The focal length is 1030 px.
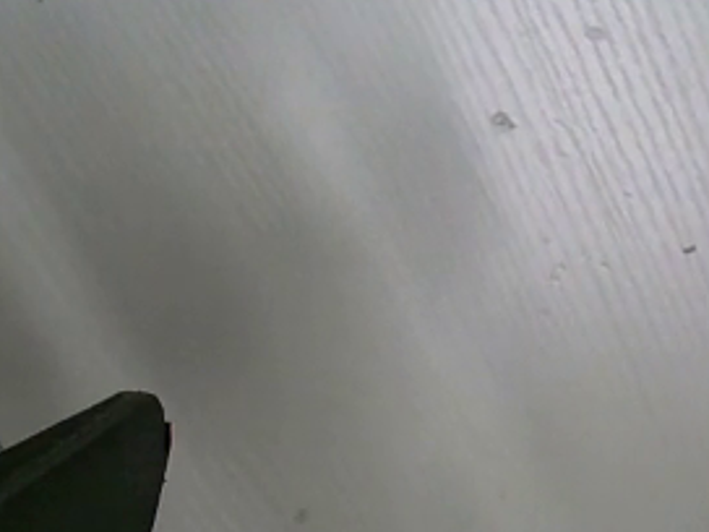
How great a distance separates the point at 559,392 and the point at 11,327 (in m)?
0.13

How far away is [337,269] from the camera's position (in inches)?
9.28

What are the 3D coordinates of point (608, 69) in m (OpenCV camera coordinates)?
(0.059, -0.045, 0.233)

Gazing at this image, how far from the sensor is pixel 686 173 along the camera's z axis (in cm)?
24.0

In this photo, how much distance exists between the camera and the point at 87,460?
0.13 meters

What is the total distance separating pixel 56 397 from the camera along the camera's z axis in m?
0.23

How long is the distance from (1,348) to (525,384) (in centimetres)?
11.9

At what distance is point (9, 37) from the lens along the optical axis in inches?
8.59

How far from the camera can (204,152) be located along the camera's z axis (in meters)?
0.23

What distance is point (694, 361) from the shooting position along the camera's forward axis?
250 mm

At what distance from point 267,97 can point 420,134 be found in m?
0.04

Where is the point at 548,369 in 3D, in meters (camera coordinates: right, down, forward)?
(0.048, 0.025, 0.246)

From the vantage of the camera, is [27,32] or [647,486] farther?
[647,486]

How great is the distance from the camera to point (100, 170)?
226 millimetres

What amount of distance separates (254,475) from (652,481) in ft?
0.33

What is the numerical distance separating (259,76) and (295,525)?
4.15 inches

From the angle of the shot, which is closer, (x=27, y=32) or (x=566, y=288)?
(x=27, y=32)

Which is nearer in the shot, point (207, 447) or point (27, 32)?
point (27, 32)

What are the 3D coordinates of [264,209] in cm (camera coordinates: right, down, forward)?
(-1.9, -1.2, 23.1)

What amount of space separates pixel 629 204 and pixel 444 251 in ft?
0.15

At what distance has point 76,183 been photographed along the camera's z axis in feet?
0.74
